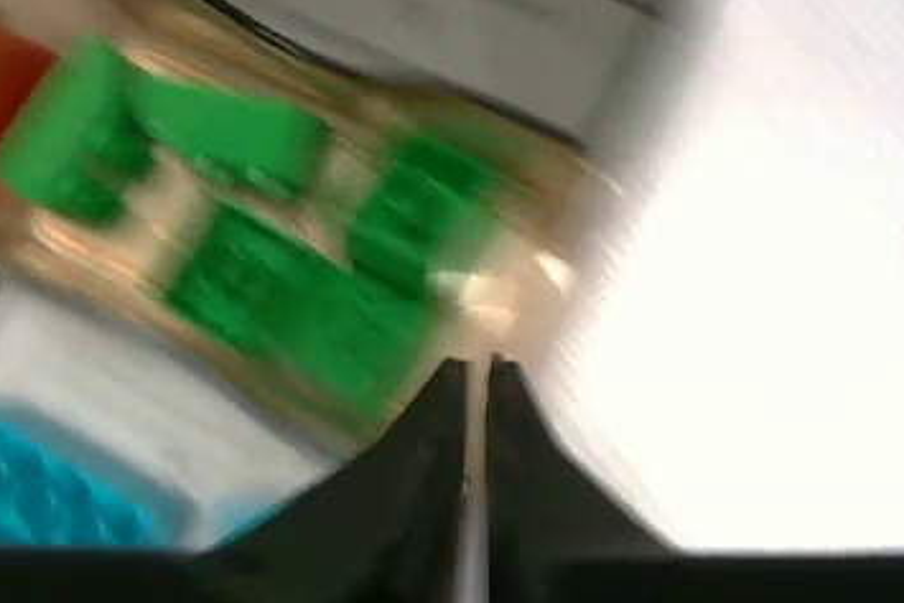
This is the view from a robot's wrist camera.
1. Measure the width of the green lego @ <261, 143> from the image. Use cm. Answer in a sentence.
The real-world width of the green lego @ <261, 143> is close to 2.3 cm.
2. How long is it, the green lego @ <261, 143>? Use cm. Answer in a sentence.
The longest measurement of the green lego @ <261, 143> is around 5.3 cm.
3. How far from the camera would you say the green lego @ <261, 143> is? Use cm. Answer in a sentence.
The green lego @ <261, 143> appears at a camera distance of 26.0 cm.
